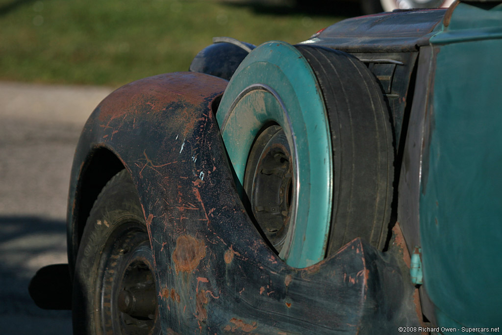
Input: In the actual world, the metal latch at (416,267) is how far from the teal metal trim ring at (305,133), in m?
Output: 0.48 m
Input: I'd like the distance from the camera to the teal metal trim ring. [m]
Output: 2.47 m
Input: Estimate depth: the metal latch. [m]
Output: 2.34 m
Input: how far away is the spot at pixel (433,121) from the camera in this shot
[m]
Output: 2.28 m
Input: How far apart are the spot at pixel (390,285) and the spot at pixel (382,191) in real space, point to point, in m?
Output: 0.28 m
